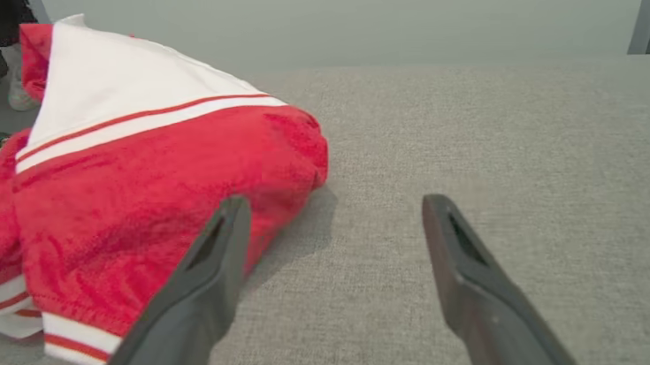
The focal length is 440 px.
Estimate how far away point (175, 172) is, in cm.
19.1
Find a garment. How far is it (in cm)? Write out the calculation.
Position in the image: (159, 137)
Edges: (54, 355), (193, 59)
Size in pixels = √((193 − 54)² + (355 − 59)²) = 327 px
True size ≈ 16.3 cm
Distance from the camera = focal length × true size ÷ size in pixels = 440 × 16.3 ÷ 327 = 21.9 cm
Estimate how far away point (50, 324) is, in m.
0.16
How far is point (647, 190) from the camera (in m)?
0.23
